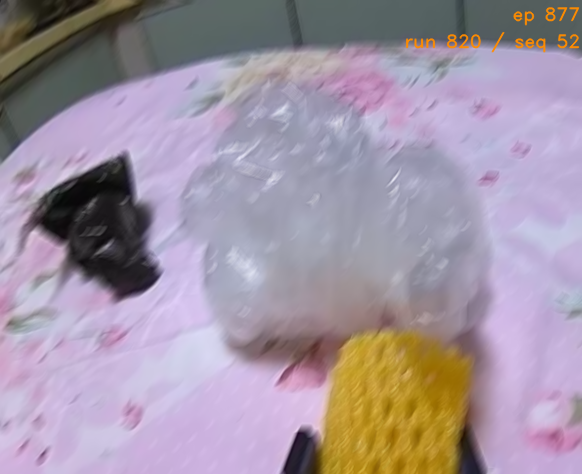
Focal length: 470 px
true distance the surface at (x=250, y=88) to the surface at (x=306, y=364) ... 252 mm
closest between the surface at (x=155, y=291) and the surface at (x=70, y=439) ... the surface at (x=70, y=439)
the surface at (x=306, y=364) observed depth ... 149 mm
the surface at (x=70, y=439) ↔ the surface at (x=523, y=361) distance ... 160 mm
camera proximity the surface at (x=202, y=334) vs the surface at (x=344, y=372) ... the surface at (x=344, y=372)
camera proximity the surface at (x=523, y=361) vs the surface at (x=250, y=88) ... the surface at (x=523, y=361)
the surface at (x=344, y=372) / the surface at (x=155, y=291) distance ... 110 mm
